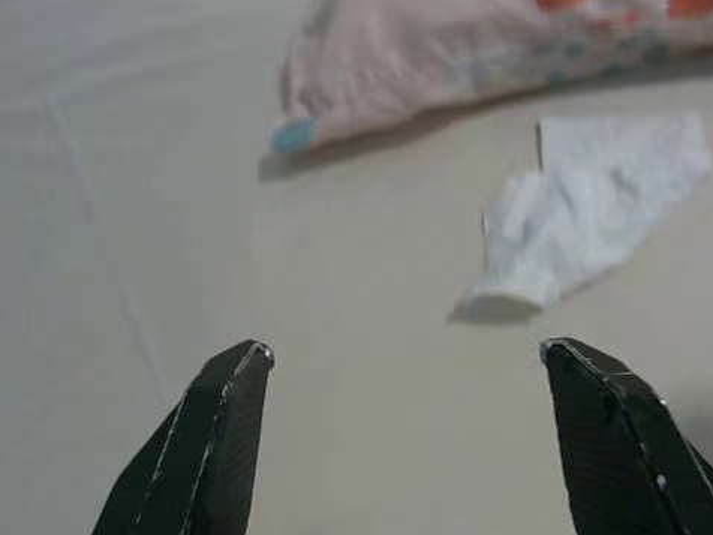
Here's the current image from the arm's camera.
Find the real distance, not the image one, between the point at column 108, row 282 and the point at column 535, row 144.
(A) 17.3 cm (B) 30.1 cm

(B) 30.1 cm

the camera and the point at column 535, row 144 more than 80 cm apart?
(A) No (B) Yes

(A) No

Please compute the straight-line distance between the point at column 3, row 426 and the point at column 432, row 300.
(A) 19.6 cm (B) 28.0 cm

(B) 28.0 cm

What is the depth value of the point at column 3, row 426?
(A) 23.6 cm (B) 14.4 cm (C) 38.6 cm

(C) 38.6 cm

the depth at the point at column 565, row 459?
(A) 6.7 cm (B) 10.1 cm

(B) 10.1 cm

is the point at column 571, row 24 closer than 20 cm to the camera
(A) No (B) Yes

(A) No

